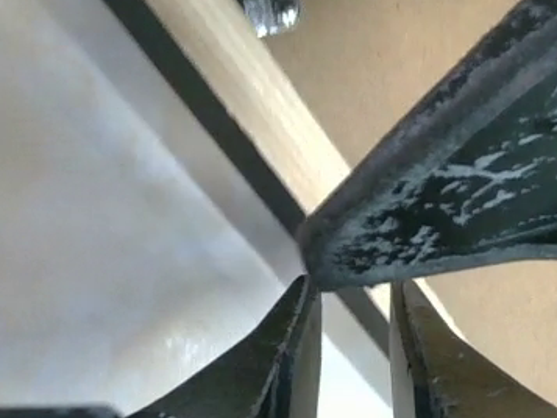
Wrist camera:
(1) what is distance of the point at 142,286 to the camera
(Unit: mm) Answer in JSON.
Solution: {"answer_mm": 150}
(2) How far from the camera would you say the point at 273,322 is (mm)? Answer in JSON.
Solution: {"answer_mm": 118}
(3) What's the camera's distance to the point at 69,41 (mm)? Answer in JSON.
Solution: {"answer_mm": 133}
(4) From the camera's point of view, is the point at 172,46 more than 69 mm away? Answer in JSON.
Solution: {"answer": true}
